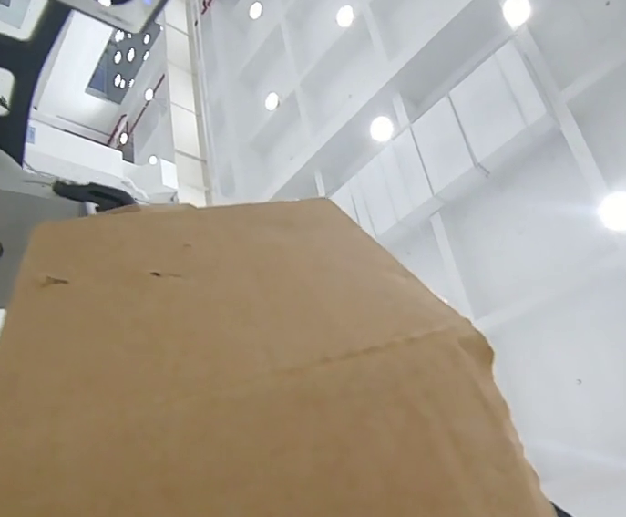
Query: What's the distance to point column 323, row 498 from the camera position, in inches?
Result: 2.2 in
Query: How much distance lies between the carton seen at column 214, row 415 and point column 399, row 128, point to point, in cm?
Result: 610.1 cm
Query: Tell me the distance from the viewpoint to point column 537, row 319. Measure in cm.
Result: 387.2 cm
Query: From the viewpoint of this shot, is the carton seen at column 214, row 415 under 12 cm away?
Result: yep
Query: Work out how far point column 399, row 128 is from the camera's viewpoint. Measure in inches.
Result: 229.1 in
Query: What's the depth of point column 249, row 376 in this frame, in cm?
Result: 6.7 cm
